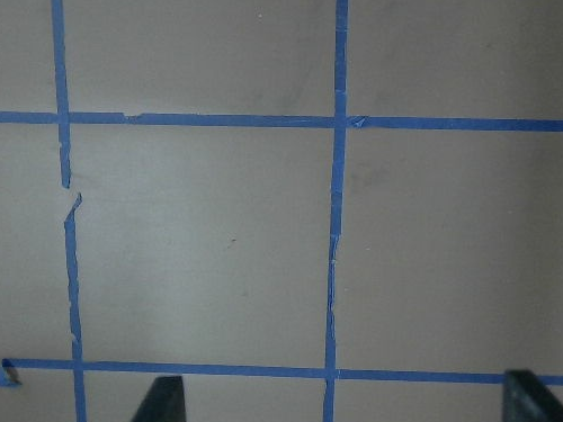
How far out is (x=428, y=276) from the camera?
478mm

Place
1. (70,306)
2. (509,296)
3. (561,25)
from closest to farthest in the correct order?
(561,25), (509,296), (70,306)

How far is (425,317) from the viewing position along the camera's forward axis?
48.7 cm

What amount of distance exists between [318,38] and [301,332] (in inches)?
10.54

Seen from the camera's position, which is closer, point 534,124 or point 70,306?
point 534,124

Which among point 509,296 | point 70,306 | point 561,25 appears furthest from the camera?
point 70,306

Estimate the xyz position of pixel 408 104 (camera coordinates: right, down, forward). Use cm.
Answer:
(10.9, -9.2, 44.6)

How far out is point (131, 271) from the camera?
49.6 centimetres

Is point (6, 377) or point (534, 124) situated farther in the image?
point (6, 377)

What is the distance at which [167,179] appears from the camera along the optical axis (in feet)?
1.557

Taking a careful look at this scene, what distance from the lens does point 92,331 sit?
51.2cm

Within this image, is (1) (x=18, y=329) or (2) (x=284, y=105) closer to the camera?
(2) (x=284, y=105)

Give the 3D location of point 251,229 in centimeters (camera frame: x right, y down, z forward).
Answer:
(-2.7, 1.6, 47.9)

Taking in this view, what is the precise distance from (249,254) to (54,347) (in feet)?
0.698

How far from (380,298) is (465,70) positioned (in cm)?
21.7

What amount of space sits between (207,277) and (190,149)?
120mm

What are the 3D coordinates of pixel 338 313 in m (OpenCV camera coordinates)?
(0.053, 0.096, 0.491)

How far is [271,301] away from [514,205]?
0.774ft

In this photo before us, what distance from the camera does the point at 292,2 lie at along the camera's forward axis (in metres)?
0.435

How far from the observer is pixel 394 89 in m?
0.444

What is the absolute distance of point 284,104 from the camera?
0.453m

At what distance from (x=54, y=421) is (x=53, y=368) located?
0.190ft

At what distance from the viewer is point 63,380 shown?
525 mm
